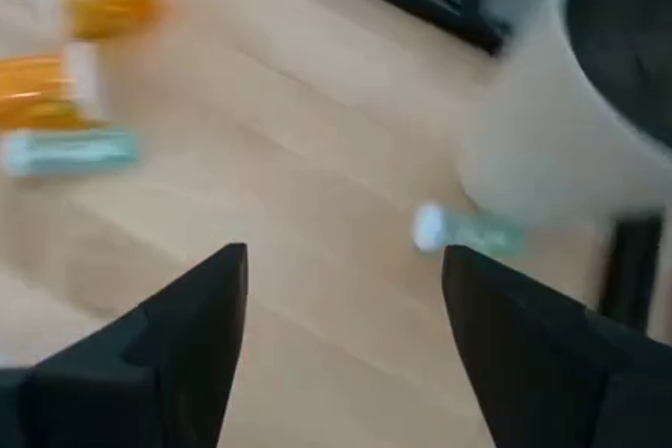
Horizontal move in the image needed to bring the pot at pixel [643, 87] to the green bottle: left.
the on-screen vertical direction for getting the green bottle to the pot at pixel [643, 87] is up
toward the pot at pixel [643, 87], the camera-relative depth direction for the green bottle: closer
